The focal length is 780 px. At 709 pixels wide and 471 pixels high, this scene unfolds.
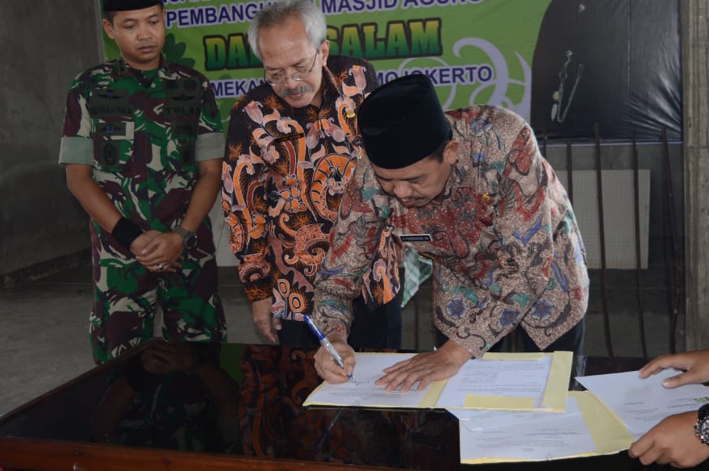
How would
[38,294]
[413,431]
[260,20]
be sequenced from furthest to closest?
[38,294], [260,20], [413,431]

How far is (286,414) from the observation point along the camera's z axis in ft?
5.01

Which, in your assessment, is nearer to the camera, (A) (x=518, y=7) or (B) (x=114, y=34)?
(B) (x=114, y=34)

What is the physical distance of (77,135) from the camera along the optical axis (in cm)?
263

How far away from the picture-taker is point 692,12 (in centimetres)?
312

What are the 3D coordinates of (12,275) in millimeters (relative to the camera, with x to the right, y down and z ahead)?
(-2802, 327, 6415)

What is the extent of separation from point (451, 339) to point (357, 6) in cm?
414

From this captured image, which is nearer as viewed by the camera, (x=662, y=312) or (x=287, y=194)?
(x=287, y=194)

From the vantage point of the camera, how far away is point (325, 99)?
7.28 feet

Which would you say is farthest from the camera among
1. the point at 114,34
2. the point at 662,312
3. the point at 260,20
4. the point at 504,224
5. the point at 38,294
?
the point at 38,294

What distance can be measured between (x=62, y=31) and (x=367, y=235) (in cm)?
602

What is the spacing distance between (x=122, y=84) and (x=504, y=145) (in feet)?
4.84

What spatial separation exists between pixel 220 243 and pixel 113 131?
3.46m

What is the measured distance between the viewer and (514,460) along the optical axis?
48.6 inches

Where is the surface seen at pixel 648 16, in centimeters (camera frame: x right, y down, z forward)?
(195, -145, 514)

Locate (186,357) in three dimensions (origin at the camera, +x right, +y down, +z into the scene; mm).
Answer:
(-420, 306, 1961)

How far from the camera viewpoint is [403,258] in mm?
2413

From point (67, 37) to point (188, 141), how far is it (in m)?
4.99

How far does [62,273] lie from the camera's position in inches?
271

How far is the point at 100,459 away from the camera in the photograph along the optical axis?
1.41 meters

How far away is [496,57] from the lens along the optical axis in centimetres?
532

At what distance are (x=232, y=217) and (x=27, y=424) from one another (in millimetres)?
876
